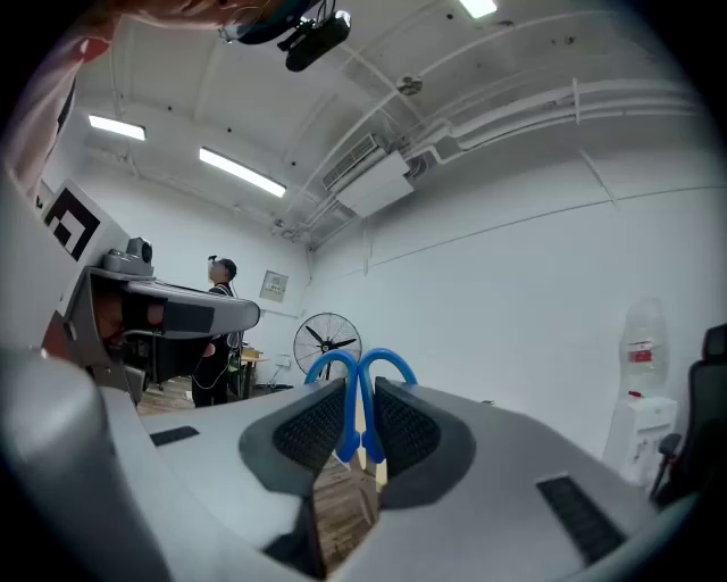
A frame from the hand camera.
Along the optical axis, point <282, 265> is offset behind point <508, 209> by 194 centimeters.
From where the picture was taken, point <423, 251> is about 163 centimeters away.
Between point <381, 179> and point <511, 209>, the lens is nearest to point <511, 209>.
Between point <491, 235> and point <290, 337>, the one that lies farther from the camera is point <290, 337>.
